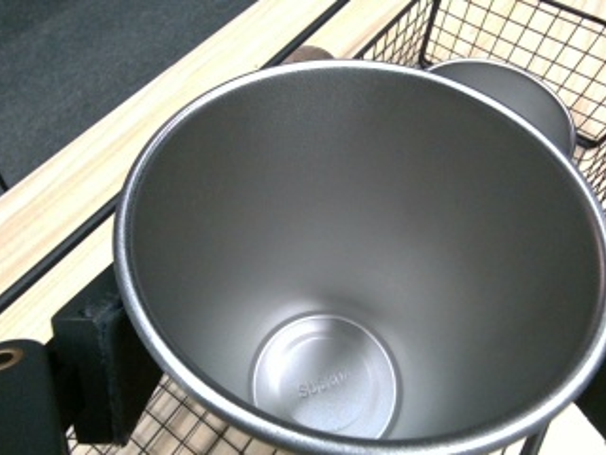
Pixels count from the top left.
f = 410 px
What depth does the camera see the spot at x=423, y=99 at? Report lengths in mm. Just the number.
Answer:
85
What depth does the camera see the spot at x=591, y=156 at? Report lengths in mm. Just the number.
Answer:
277
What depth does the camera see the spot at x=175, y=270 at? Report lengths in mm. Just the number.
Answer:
77
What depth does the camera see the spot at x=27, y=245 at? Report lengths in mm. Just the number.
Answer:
253
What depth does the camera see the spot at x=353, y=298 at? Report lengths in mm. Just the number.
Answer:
136
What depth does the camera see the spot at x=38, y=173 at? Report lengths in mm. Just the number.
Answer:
278
